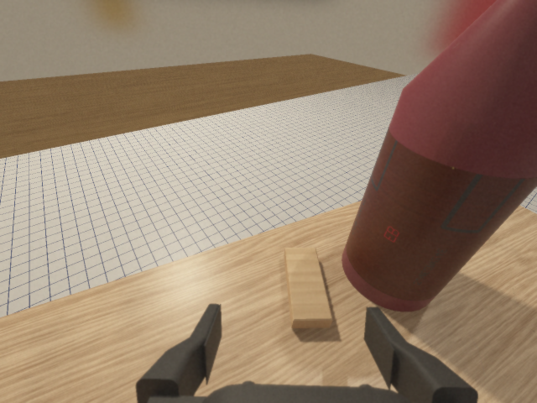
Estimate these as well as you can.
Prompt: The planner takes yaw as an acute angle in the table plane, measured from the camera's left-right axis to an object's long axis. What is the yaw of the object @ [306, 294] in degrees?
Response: 88

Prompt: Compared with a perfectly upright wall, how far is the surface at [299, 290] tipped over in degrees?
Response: 90

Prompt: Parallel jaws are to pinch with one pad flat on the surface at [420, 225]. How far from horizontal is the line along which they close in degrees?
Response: 0

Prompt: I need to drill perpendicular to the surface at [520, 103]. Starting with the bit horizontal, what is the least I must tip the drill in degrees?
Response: 31

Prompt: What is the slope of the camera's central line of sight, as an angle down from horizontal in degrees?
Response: 39

